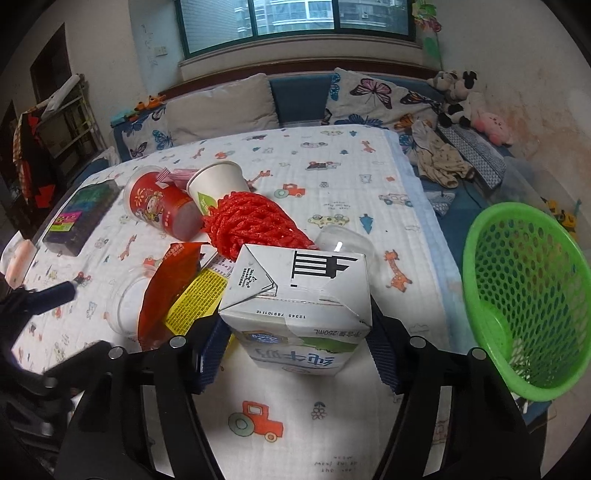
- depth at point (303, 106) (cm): 106
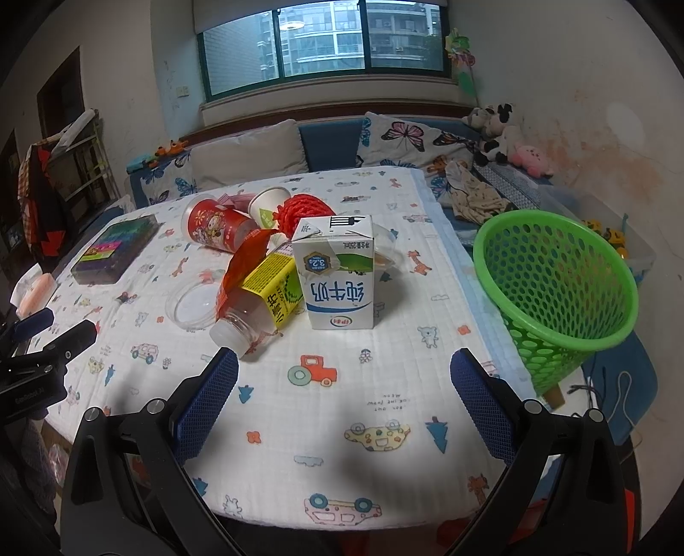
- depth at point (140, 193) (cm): 126
